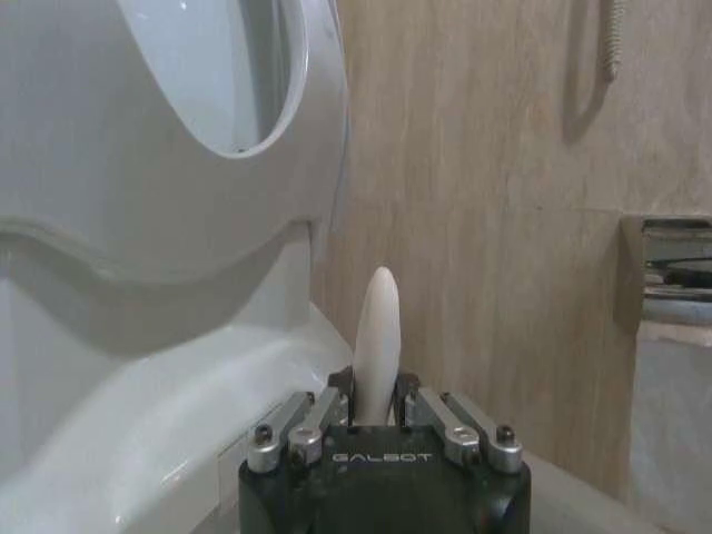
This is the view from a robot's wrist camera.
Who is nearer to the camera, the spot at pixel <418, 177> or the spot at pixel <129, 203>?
The spot at pixel <129, 203>
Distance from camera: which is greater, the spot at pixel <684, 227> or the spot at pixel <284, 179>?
The spot at pixel <684, 227>
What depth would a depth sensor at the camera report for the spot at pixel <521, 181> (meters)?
Approx. 0.635 m
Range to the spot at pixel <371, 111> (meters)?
Approx. 0.726 m
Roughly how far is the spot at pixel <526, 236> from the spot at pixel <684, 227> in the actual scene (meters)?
Approx. 0.219 m
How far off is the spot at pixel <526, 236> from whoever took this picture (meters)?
Approx. 0.637 m
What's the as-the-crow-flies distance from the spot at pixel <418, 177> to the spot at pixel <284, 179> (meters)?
Approx. 0.411 m
